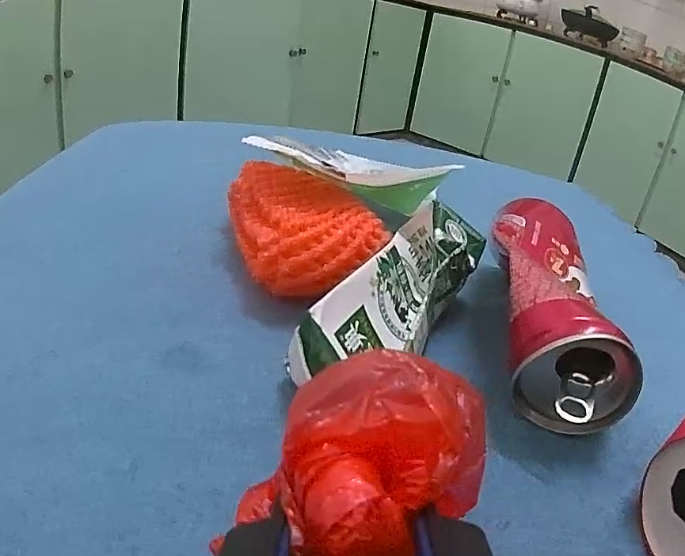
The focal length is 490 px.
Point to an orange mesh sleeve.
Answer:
(303, 228)

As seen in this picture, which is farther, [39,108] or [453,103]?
[453,103]

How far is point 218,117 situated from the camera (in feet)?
5.50

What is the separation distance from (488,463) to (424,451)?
0.09m

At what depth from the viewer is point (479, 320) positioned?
9.56 inches

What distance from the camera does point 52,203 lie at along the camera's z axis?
321 mm

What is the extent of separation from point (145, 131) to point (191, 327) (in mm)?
355

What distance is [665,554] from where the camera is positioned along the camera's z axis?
0.392 ft

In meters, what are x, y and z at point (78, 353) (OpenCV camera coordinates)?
(-0.116, 0.029, 0.190)

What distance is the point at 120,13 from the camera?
121.7 cm

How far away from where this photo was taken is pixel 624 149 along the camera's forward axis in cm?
182.3

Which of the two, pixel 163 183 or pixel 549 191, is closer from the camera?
pixel 163 183

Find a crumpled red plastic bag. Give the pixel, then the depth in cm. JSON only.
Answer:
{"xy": [382, 475], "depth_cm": 8.7}

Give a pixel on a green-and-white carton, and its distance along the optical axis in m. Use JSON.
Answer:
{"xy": [392, 293], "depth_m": 0.208}

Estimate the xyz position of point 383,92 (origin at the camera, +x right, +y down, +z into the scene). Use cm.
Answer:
(19.6, -93.3, 230.9)

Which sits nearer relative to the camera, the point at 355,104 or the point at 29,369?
the point at 29,369

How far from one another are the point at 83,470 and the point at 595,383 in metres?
0.18

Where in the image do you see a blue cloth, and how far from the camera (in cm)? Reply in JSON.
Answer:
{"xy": [35, 404], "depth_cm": 16.1}

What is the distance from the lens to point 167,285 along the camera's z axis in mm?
241

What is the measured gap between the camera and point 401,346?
0.634 feet

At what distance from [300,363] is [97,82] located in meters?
1.48
